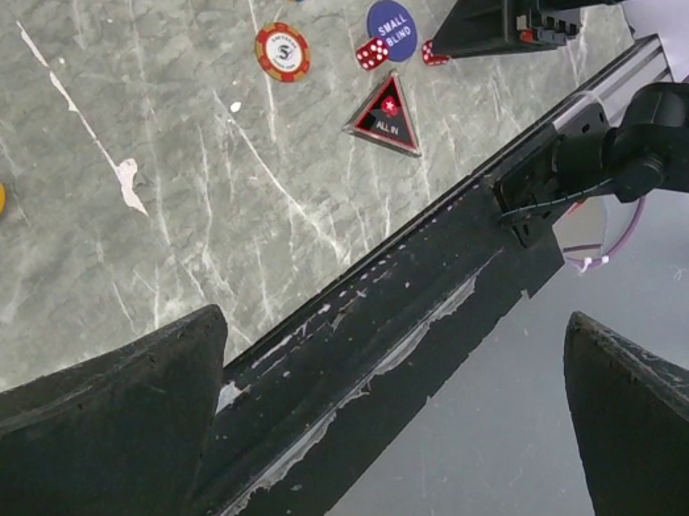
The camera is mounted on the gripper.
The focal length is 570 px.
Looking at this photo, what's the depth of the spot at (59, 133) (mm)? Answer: That's 322 mm.
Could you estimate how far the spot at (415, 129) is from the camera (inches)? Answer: Close to 18 in.
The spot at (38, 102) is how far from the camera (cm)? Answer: It's roughly 32 cm from the lens.
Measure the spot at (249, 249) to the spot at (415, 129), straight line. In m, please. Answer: The distance is about 0.17 m.
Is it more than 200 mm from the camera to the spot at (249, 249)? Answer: yes
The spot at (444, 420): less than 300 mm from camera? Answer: no
